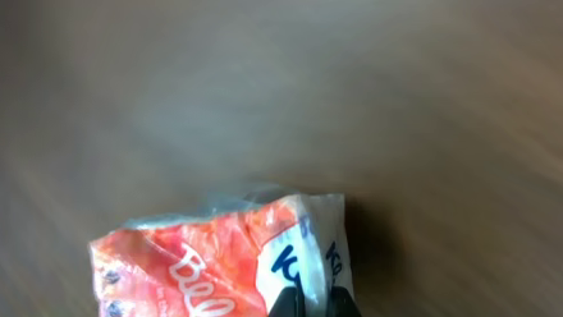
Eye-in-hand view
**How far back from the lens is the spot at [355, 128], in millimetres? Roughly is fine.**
From the viewpoint of this photo, the spot at [355, 128] is 104 millimeters away.

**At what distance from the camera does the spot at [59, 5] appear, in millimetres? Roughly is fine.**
From the viewpoint of this photo, the spot at [59, 5] is 158 millimeters away.

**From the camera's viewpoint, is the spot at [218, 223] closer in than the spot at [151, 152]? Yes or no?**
Yes

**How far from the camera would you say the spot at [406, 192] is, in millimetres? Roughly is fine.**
The camera depth at the spot at [406, 192] is 100 millimeters.

